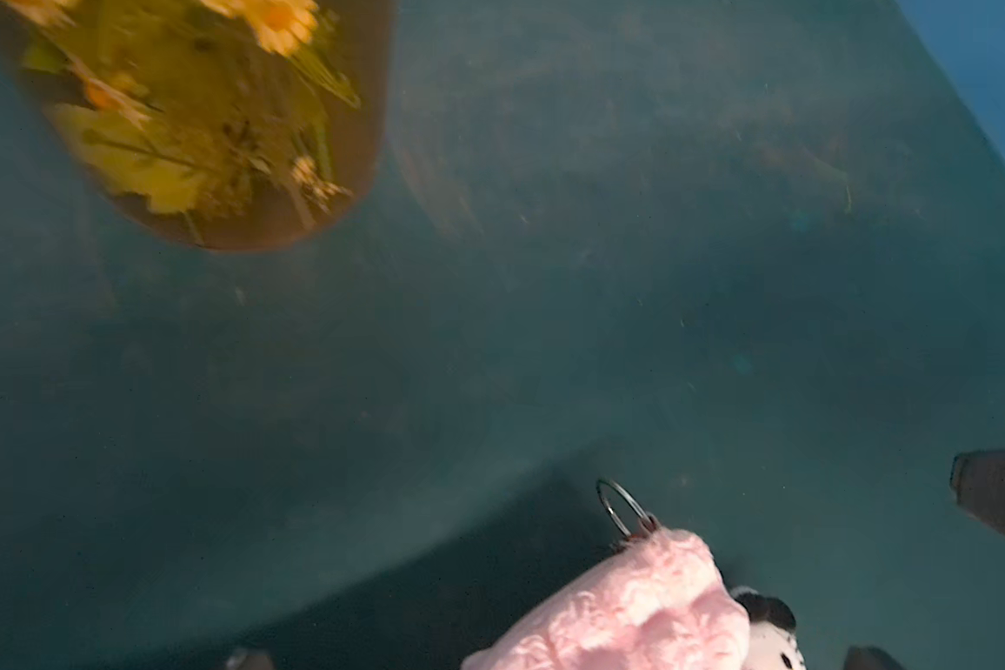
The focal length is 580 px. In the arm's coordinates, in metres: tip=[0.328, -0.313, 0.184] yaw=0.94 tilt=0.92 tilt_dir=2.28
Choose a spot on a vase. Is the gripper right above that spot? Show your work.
Vase: pixel (183, 26)
Where the gripper would land: (441, 628)
Error right in the picture ≈ -0.098 m
Error up in the picture ≈ 0.150 m
Picture right, in the arm's axes = (cos(yaw), sin(yaw)) = (cos(0.94), sin(0.94)) = (0.590, 0.808)
Picture up, in the arm's axes = (-sin(yaw), cos(yaw)) = (-0.808, 0.590)
Move = error right · picture right + error up · picture up = -0.098 · (0.590, 0.808) + 0.150 · (-0.808, 0.590) = (-0.179, 0.009) m
New position = tip + move = (0.328, -0.313) + (-0.179, 0.009) = (0.149, -0.304) m
Length of the move = √((-0.179)² + 0.009²) = 0.179 m
Lined up (within 0.02 m)? 0.179 ≥ 0.02, so no
